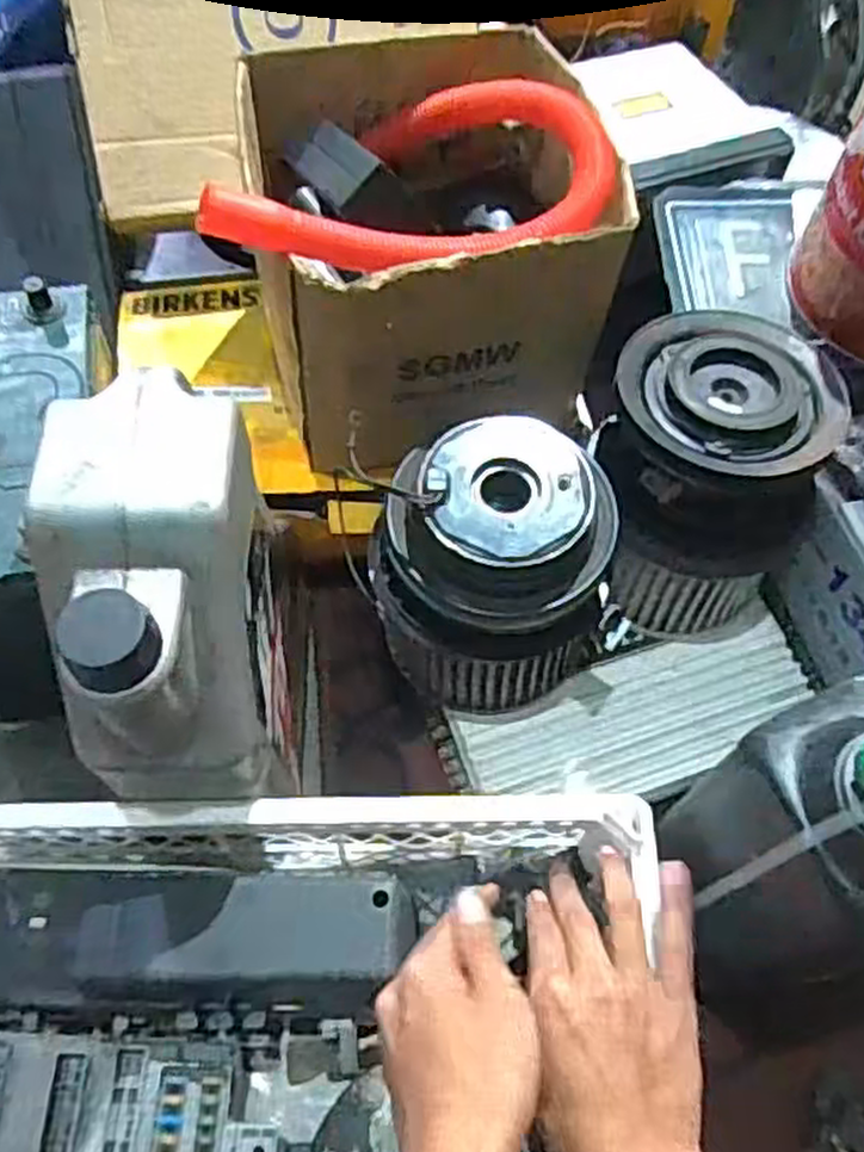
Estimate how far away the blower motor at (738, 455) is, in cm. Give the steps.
Opposite edges: (717, 310), (717, 636)
True size: about 22.9 cm
Size in the image = 636 - 310 = 326 px
Focal length: about 910 px
Depth = focal length * true size / size in the image = 910 * 22.9 / 326 = 63.9 cm
